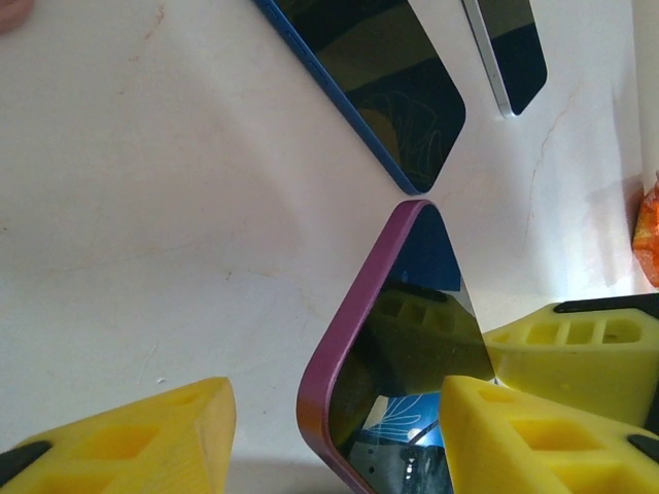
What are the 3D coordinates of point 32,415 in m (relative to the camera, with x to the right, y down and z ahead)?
(-0.084, 0.048, 0.113)

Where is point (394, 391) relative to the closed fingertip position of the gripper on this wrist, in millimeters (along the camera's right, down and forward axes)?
(14, 1, 6)

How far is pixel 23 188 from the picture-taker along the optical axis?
0.366 ft

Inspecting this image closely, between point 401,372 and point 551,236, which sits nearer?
point 401,372

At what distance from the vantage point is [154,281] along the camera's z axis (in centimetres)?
13.4

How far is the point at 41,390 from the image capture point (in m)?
0.114

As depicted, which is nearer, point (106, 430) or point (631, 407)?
point (106, 430)

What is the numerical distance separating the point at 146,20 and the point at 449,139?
0.519 feet

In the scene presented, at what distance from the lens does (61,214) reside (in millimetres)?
117

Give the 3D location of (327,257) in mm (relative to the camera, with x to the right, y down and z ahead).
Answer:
(-1, 5, 180)

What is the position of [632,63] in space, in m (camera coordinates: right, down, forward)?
(0.349, -0.211, 0.462)

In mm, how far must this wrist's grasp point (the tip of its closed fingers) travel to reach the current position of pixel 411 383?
23

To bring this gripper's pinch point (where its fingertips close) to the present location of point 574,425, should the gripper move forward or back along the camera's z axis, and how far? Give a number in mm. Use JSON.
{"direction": "back", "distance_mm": 27}

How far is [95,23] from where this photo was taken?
12.3cm

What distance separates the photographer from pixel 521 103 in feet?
0.913

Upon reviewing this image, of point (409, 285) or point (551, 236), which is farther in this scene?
point (551, 236)

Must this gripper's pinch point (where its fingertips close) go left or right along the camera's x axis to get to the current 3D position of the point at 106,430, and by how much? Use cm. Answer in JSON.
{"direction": "left", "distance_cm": 4.0}

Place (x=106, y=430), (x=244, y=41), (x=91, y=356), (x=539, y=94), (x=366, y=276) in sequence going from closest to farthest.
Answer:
(x=106, y=430), (x=366, y=276), (x=91, y=356), (x=244, y=41), (x=539, y=94)

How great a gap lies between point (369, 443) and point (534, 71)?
0.972 ft

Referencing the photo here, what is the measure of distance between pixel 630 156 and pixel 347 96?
44.0 cm

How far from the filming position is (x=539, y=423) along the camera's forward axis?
6.9 cm

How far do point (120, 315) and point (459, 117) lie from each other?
199 millimetres

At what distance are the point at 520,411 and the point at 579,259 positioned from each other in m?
0.350

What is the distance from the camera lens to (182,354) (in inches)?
5.48

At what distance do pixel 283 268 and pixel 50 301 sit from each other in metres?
0.080

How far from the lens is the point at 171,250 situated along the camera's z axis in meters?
0.137

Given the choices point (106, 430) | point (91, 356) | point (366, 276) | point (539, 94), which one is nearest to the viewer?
point (106, 430)
